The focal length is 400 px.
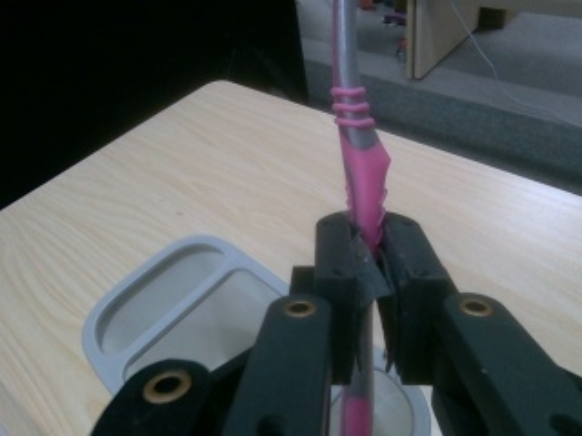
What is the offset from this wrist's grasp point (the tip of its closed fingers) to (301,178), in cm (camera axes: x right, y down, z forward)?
(-0.8, -4.5, 28.4)

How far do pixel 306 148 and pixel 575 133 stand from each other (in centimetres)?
125.7

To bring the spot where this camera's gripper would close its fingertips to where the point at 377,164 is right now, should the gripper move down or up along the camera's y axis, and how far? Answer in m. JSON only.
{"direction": "up", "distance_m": 0.019}

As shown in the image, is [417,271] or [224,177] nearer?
[417,271]

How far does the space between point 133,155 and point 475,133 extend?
1.25 meters

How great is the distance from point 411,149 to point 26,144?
678mm

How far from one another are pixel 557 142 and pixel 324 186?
1221 mm

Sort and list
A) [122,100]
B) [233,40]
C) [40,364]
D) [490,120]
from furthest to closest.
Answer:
[490,120] → [233,40] → [122,100] → [40,364]

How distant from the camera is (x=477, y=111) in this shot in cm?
141.7

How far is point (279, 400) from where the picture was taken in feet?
0.17

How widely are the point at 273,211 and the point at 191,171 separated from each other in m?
0.12

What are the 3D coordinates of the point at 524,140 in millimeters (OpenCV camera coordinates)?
(793, -262, 1269)

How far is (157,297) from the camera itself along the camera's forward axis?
0.20m

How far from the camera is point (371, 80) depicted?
5.594 ft

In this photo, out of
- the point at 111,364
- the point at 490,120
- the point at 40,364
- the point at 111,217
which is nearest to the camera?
the point at 111,364

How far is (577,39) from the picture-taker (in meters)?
1.62

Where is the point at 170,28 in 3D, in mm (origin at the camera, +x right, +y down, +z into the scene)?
(-272, -433, 924)

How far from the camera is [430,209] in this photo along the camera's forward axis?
0.34 metres

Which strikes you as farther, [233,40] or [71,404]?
[233,40]

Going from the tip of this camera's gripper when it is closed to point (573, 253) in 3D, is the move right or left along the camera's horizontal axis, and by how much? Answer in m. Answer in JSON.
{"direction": "right", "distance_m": 0.195}

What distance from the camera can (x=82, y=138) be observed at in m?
0.80

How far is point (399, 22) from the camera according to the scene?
2044mm

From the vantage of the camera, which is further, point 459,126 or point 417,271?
point 459,126

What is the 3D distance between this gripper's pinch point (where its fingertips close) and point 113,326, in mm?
134

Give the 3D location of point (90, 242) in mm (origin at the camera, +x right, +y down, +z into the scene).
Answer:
(-189, 23, 392)

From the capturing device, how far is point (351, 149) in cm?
9.1

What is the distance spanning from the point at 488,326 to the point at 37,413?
0.33m
